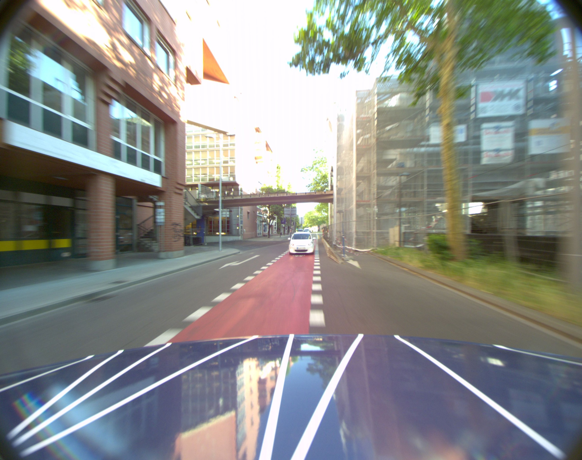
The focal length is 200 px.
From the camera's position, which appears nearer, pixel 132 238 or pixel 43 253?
pixel 43 253

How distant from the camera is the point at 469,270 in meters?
5.84

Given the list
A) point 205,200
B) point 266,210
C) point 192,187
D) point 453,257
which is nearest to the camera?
point 453,257

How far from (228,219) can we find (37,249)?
28.8 metres

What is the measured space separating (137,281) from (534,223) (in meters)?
20.6

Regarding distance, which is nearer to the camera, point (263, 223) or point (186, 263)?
point (186, 263)

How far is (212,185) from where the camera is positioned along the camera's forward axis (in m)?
32.2

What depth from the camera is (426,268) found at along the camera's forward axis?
7.51 m

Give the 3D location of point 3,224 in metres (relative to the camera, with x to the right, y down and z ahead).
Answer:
(-13.71, -0.37, 9.70)

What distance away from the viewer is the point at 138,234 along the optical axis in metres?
13.5

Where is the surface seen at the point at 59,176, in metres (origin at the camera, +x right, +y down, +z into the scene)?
(-8.37, -2.00, 7.36)

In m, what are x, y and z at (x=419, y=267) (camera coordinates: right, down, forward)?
(4.77, 1.31, 7.68)

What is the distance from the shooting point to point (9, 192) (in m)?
7.99

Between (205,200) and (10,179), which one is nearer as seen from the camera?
(10,179)

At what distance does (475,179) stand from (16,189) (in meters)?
25.6

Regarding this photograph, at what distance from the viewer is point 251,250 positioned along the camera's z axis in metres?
17.7

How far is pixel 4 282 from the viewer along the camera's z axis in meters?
6.36

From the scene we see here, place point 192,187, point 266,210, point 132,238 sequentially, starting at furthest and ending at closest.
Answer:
point 266,210 > point 192,187 > point 132,238

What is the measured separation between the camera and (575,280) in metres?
3.39

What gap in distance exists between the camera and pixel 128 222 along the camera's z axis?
13394mm

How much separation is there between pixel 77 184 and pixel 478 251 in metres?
15.0

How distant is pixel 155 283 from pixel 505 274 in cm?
1029

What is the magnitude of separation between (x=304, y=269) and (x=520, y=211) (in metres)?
21.4
